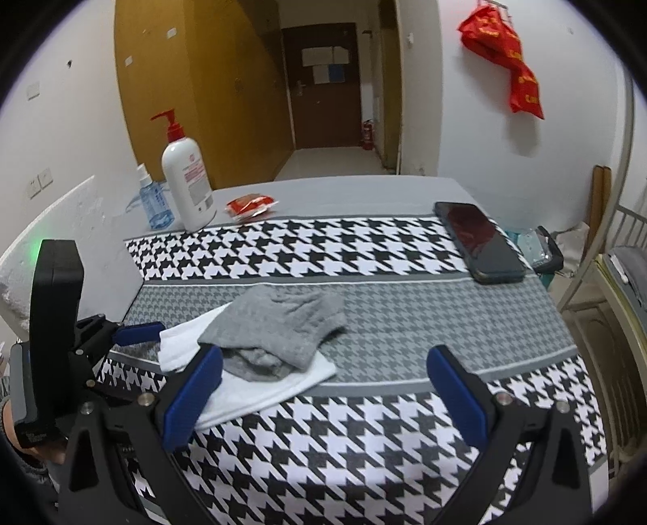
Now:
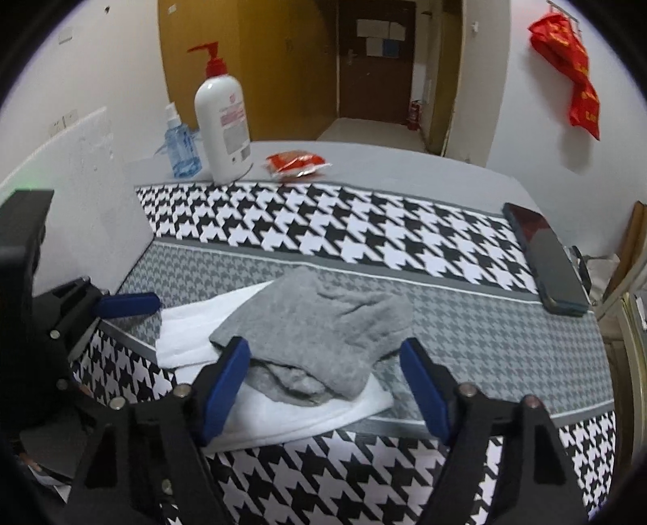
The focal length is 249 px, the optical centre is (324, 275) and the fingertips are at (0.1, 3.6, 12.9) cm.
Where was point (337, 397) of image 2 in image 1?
[294, 371]
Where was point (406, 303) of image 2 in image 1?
[337, 296]
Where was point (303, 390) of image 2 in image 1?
[264, 363]
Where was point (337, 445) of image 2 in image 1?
[299, 408]
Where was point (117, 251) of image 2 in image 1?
[116, 295]
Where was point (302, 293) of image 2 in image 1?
[259, 301]
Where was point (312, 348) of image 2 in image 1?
[268, 335]
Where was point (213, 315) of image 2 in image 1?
[199, 328]
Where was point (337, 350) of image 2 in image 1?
[288, 336]
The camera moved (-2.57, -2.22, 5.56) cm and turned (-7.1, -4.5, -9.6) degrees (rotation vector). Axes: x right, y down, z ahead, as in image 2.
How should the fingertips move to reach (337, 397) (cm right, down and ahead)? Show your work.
Same point in image 1: (294, 371)
Lens distortion: small
With the camera's turn undone = (294, 371) rotated by (7.1, 4.5, 9.6) degrees = (302, 332)
Disparity in y = 332 - 397 = -65 px
Pixels from centre = 332 - 275 = 57 px
Depth = (focal length * move down - pixels from centre * move ahead) / disparity = (249 * (-2.22) - 57 * 5.56) / (-65) = (-552.78 - 316.92) / (-65) = -869.7 / (-65) = 13.4 cm
Right of the camera ≈ 0.8 cm
Down from the camera ≈ 7.2 cm
From the fingertips = (right, down, depth) - fingertips = (0.8, 7.2, 13.4) - (0.1, 3.6, 12.9) = (0.7, 3.6, 0.5) cm
If I closed now, would that point be between the fingertips? no
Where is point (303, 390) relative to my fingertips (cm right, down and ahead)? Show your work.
Same point in image 1: (264, 363)
Lens distortion: small
With the camera's turn undone = (264, 363) rotated by (7.1, 4.5, 9.6) degrees = (275, 320)
Disparity in y = 320 - 390 = -70 px
Pixels from centre = 320 - 275 = 45 px
Depth = (focal length * move down - pixels from centre * move ahead) / disparity = (249 * (-2.22) - 45 * 5.56) / (-70) = (-552.78 - 250.2) / (-70) = -802.98 / (-70) = 11.5 cm
Right of the camera ≈ -1.0 cm
Down from the camera ≈ 5.8 cm
From the fingertips = (right, down, depth) - fingertips = (-1.0, 5.8, 11.5) - (0.1, 3.6, 12.9) = (-1.1, 2.2, -1.4) cm
If I closed now, would that point be between the fingertips? maybe
